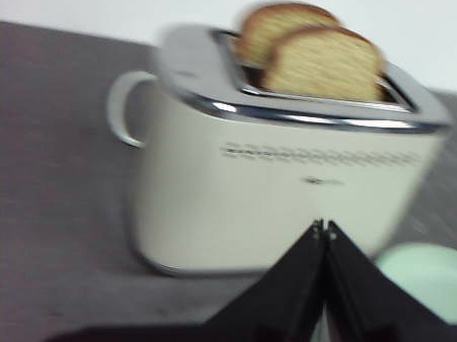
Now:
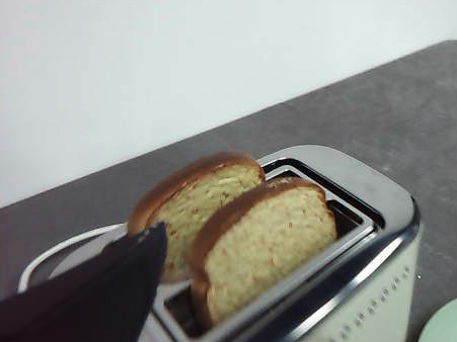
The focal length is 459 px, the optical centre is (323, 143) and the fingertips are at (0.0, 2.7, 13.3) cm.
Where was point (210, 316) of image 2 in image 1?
[262, 84]
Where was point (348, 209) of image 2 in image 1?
[391, 94]
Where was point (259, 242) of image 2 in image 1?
[321, 64]
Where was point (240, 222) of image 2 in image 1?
[317, 36]
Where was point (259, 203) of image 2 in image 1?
[335, 33]
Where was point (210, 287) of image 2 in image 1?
[272, 68]
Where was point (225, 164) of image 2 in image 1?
[318, 10]
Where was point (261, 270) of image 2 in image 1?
[312, 88]
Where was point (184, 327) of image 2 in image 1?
[243, 77]
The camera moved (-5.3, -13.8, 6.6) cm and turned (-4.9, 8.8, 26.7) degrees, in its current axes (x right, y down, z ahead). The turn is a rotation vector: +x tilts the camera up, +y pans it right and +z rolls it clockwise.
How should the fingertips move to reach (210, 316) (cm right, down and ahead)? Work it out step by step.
Same point in image 1: (262, 84)
Lens distortion: small
Without the rotation = (262, 84) rotated by (4.9, -8.8, -26.7) degrees = (159, 94)
Disparity in y = 94 - 316 = -222 px
Pixels from centre = 94 - 143 = -49 px
Depth = (focal length * move down - pixels from centre * move ahead) / disparity = (459 * (-13.8) - (-49) * 6.6) / (-222) = (-6334.2 - (-323.4)) / (-222) = -6010.8 / (-222) = 27.1 cm
Right of the camera = (x - centre x) * depth / focal length = (210 - 323) * 27.1 / 459 = -6.7 cm
Down from the camera = (y - centre y) * depth / focal length = (316 - 143) * 27.1 / 459 = 10.2 cm
From the fingertips = (right, down, depth) - fingertips = (-6.7, 10.2, 27.1) - (0.0, 2.7, 13.3) = (-6.7, 7.5, 13.8) cm
Between the fingers? no
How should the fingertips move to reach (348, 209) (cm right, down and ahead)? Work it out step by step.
Same point in image 1: (391, 94)
Lens distortion: small
Without the rotation = (391, 94) rotated by (4.9, -8.8, -26.7) degrees = (284, 46)
Disparity in y = 46 - 209 = -163 px
Pixels from centre = 46 - 143 = -97 px
Depth = (focal length * move down - pixels from centre * move ahead) / disparity = (459 * (-13.8) - (-97) * 6.6) / (-163) = (-6334.2 - (-640.2)) / (-163) = -5694 / (-163) = 34.9 cm
Right of the camera = (x - centre x) * depth / focal length = (348 - 323) * 34.9 / 459 = 1.9 cm
Down from the camera = (y - centre y) * depth / focal length = (209 - 143) * 34.9 / 459 = 5.0 cm
From the fingertips = (right, down, depth) - fingertips = (1.9, 5.0, 34.9) - (0.0, 2.7, 13.3) = (1.9, 2.3, 21.6) cm
Between the fingers? no
